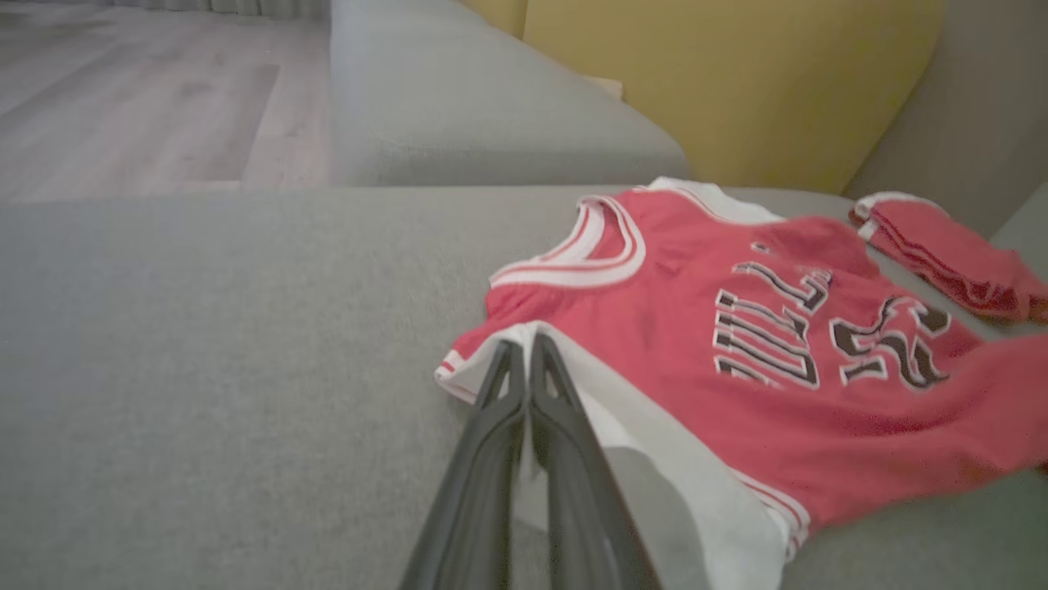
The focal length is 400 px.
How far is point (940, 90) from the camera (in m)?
0.627
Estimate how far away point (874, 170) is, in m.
0.733
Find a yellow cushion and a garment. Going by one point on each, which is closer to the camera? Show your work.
Yellow cushion: pixel (773, 80), depth ≈ 59.8 cm
Garment: pixel (809, 398), depth ≈ 18.3 cm
Compare the depths: 18.3 < 59.8
Answer: garment
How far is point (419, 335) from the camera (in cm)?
20.0
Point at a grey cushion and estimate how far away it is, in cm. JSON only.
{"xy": [460, 111], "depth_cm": 56.2}
